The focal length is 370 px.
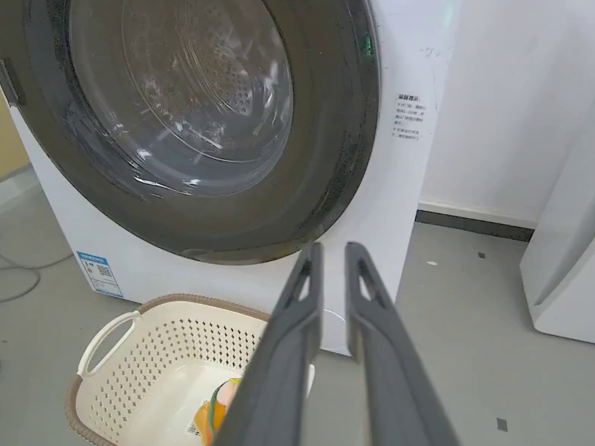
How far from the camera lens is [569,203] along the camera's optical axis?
62.6cm

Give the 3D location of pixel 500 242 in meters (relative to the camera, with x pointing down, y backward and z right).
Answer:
(0.054, -0.954, 0.553)

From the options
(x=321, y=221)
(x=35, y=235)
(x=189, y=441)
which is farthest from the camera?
(x=35, y=235)

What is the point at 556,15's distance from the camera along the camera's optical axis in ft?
2.196

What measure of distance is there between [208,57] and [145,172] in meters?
0.192

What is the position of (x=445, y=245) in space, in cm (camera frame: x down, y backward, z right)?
(5.8, -94.9, 39.4)

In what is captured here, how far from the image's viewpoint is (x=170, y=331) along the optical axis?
0.629 metres

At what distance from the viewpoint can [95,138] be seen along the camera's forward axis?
53.2 cm

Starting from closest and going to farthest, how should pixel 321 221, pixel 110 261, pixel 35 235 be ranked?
pixel 321 221
pixel 110 261
pixel 35 235

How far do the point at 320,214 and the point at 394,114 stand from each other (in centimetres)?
13.8

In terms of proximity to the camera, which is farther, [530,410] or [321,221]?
[530,410]

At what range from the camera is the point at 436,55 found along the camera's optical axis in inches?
13.30

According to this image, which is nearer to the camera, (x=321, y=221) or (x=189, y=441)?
(x=321, y=221)

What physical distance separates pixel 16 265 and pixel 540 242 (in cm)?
120.3

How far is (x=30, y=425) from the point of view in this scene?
0.590 metres

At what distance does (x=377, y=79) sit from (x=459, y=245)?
74.1cm

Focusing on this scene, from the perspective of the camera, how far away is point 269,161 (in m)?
0.483

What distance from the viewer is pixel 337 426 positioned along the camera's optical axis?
0.576 m

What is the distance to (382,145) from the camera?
404mm

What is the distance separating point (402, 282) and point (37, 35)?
76.7 centimetres

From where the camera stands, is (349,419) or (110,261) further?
(110,261)

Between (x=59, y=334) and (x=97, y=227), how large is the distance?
25.8 centimetres

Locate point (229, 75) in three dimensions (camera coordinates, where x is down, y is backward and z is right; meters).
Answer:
(-0.185, -0.470, -0.085)
